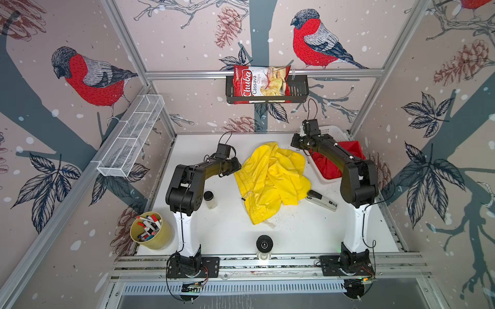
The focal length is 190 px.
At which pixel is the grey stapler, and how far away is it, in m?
(312, 195), 0.904 m
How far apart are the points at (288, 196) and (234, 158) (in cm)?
32.6
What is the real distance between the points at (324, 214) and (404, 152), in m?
0.454
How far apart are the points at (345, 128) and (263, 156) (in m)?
0.650
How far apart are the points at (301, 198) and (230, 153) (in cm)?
47.8
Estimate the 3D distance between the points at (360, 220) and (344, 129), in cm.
83.5
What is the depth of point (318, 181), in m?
0.997
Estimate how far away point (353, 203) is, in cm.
57.7
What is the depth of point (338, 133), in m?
1.113
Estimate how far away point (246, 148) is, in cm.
113.2
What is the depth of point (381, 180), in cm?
101.0
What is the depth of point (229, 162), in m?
0.909
